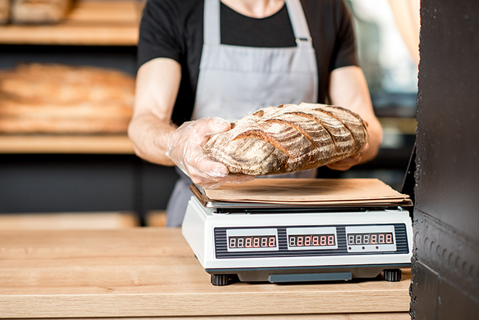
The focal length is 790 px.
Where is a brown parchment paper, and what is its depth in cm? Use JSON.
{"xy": [308, 191], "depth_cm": 121.1}
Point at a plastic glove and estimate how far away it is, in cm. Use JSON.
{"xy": [194, 156], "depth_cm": 114.0}
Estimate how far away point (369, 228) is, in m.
1.135
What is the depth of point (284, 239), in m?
1.116
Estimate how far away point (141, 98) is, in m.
1.618
